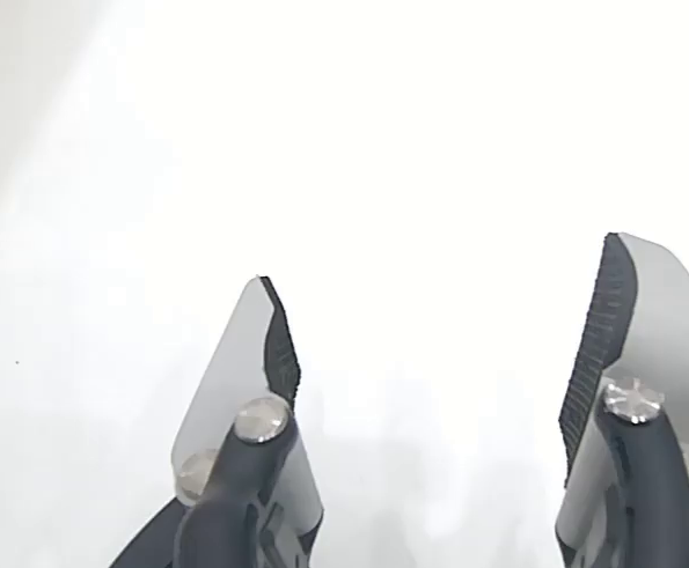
In terms of depth, which comes first from the camera: the point at [59, 260] or the point at [323, 58]?
a: the point at [59, 260]
b: the point at [323, 58]
a
In this image, which is closer: the point at [75, 175] or the point at [425, 381]?
a: the point at [425, 381]
b: the point at [75, 175]
a
How far away does the point at [199, 186] sit from the point where this was shot?
a: 12 centimetres
b: 25 centimetres
c: 8 centimetres
d: 17 centimetres
b
Estimate the distance from the camera to the point at [88, 176].
a: 7 centimetres
b: 13 centimetres
c: 26 centimetres
c
Depth reading at the point at [144, 218]?
a: 25 centimetres
b: 85 centimetres
c: 46 centimetres
d: 158 centimetres
a
